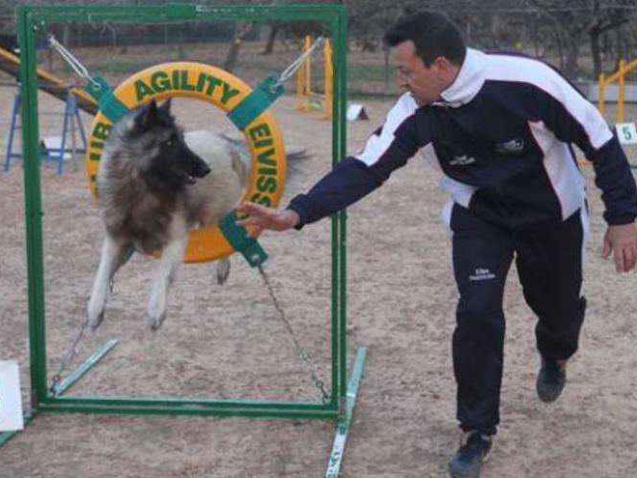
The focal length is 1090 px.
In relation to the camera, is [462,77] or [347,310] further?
[347,310]

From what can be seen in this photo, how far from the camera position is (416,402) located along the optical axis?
16.6ft

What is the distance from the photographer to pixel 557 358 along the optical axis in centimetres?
461

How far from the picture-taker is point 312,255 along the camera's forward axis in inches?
329

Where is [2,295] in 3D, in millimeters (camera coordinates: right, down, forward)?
(-2067, 372, 7098)

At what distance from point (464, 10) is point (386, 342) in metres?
20.9

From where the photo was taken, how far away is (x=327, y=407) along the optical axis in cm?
478

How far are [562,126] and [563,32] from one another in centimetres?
2398

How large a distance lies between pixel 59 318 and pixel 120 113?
2.37 m

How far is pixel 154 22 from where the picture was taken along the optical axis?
4544 millimetres

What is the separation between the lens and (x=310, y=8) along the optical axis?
4.28m

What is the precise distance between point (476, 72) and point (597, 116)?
461 mm

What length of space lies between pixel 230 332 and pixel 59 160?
731cm

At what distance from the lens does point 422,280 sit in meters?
7.55

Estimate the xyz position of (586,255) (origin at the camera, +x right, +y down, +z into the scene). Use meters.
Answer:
(2.09, 0.13, 8.49)

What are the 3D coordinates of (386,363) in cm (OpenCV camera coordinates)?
(35, 65, 567)

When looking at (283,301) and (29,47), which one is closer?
(29,47)

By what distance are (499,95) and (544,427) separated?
5.25ft

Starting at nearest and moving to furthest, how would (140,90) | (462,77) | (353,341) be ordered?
1. (462,77)
2. (140,90)
3. (353,341)

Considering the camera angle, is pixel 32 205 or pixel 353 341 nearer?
pixel 32 205

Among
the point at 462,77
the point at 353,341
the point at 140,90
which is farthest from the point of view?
the point at 353,341

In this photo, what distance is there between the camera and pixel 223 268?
215 inches

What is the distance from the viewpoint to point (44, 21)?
453cm
